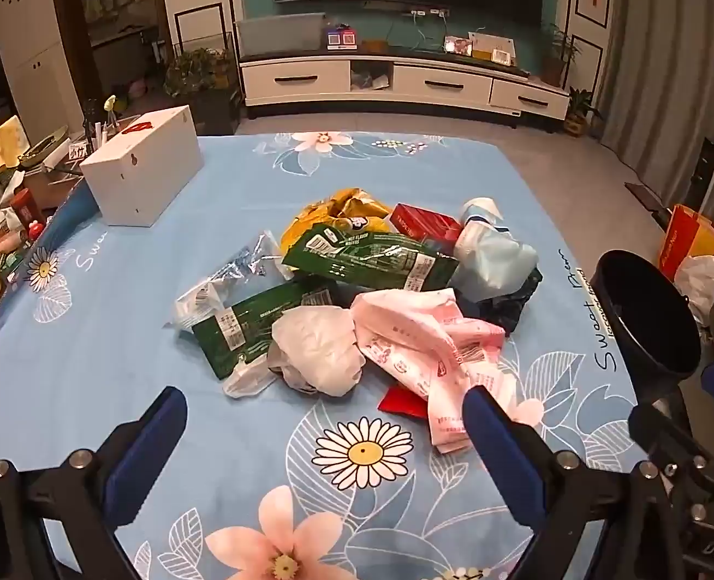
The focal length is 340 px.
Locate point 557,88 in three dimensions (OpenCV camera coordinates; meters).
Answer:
(1.399, -1.349, 1.667)

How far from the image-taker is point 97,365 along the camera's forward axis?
26.3cm

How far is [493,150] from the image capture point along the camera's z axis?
584 mm

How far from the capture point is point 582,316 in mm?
326

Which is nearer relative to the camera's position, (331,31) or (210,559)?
(210,559)

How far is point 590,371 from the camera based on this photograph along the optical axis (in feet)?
0.921

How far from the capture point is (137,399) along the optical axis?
0.246 meters

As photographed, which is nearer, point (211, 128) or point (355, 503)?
point (355, 503)

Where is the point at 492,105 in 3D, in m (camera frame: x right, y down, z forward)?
(0.854, -1.124, 1.715)

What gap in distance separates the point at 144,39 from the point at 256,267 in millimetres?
3951

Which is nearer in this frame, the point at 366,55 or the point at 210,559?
the point at 210,559

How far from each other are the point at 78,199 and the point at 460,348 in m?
0.547

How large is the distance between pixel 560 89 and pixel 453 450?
245.2 centimetres

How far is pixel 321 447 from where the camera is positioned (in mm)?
237

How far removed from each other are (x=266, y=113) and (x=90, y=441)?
1.956m

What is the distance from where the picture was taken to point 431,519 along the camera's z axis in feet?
0.661

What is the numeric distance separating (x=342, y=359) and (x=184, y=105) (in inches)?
73.76

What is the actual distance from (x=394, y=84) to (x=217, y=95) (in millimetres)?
983

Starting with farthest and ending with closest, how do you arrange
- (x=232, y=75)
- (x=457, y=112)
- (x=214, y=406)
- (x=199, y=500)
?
(x=457, y=112) → (x=232, y=75) → (x=214, y=406) → (x=199, y=500)

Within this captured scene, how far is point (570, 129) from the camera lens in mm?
1886

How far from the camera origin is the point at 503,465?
0.079 metres

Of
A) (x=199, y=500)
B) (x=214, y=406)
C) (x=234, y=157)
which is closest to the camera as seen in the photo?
(x=199, y=500)

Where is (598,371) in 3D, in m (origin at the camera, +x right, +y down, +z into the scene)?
(0.258, 0.083, 0.280)
